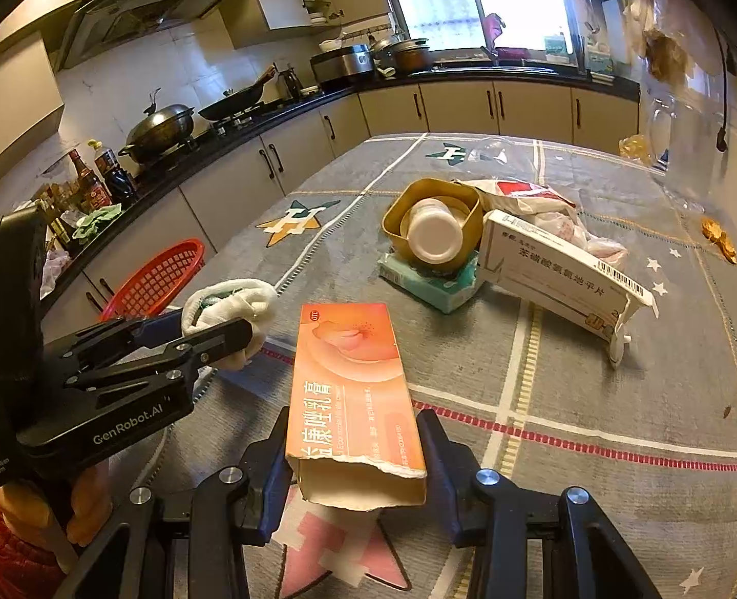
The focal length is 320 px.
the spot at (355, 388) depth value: 5 inches
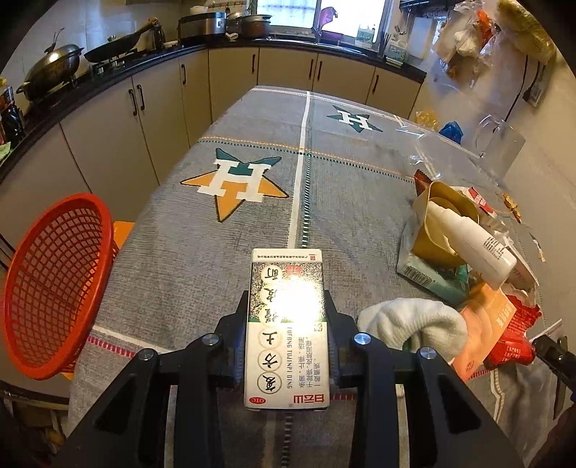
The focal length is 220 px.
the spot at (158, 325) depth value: 5 inches
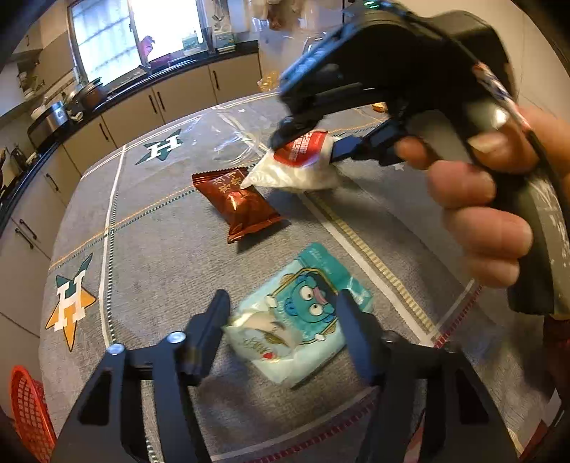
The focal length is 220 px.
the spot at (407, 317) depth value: 5 inches
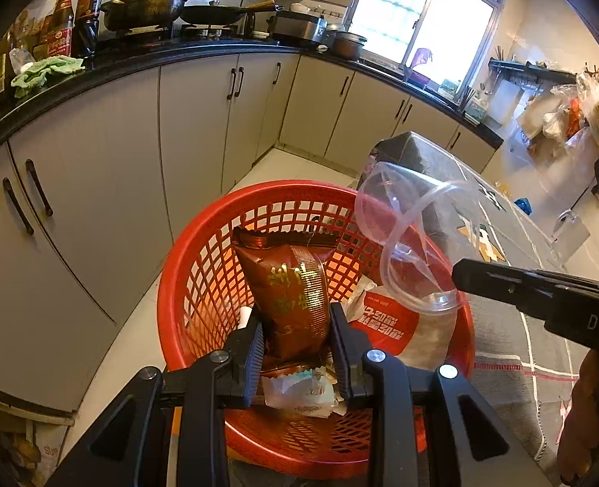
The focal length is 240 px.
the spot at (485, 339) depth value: 6 inches
